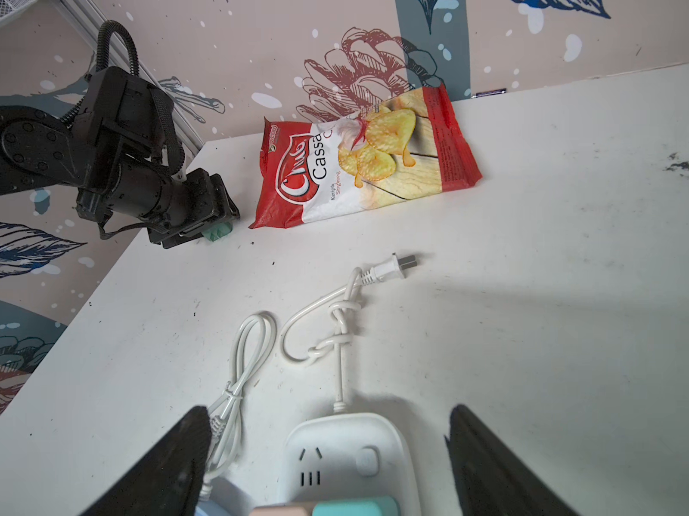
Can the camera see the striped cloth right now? no
Find the distance between pixel column 422, row 424 and the camera. (Unit: mm) 232 mm
At which pixel can you see the small white power strip, and how far away, in mm? column 346, row 450, 211 mm
Give the pixel coordinates of a two-pin plug. column 391, row 267
